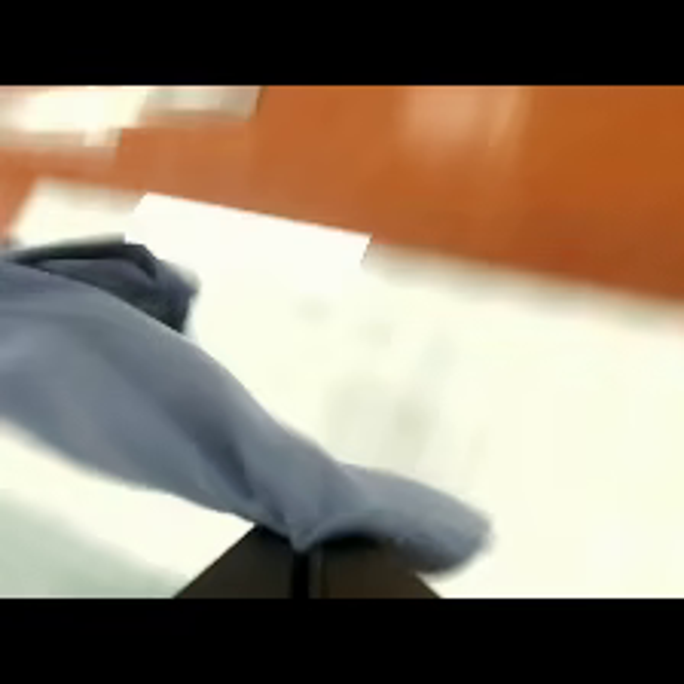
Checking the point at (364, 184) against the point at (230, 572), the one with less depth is the point at (230, 572).
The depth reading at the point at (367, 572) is 0.143 m.
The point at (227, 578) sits 0.138 m from the camera.
